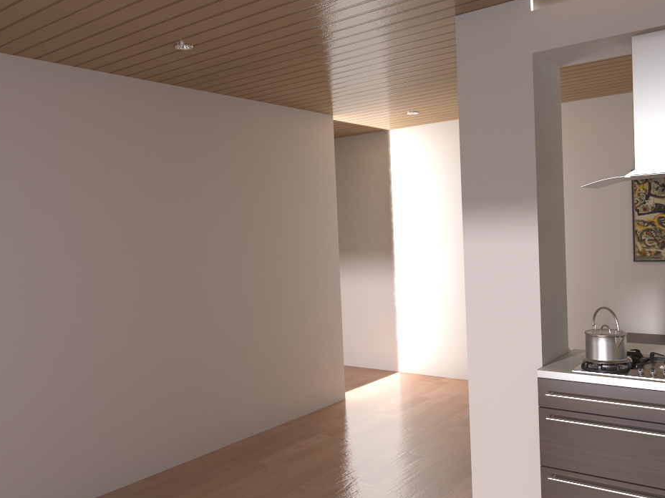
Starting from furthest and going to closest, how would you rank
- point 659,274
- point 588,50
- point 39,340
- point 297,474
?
point 659,274 → point 297,474 → point 39,340 → point 588,50

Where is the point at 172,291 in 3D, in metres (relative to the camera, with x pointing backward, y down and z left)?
(-4.49, 0.30, 1.13)

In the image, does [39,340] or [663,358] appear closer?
[663,358]

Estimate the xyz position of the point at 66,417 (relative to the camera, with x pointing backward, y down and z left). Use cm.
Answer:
(-385, 102, 161)

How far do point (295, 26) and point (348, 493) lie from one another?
2743 mm

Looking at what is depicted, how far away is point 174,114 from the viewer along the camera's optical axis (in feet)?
14.9

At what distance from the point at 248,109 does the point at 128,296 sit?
1832mm

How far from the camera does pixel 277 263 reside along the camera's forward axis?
5.35 m

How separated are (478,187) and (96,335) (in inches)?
99.3

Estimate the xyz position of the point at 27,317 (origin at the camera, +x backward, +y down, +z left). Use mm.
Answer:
(-3677, 396, 1766)

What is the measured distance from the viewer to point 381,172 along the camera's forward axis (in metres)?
7.13

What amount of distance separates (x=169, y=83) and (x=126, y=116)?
44 centimetres

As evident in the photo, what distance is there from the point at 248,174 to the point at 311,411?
7.14ft

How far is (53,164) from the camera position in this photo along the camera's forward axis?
382 centimetres

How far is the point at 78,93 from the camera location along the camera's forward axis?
396 centimetres

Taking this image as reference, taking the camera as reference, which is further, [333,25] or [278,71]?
[278,71]

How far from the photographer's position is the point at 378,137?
7127mm

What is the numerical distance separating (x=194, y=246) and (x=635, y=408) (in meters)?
3.08

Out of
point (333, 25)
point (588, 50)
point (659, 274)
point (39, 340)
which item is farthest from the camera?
point (659, 274)

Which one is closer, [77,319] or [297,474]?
[77,319]

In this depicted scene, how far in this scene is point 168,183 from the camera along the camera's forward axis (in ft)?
14.7

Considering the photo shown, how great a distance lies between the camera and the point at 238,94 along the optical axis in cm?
491

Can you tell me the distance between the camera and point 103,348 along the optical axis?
4.06m
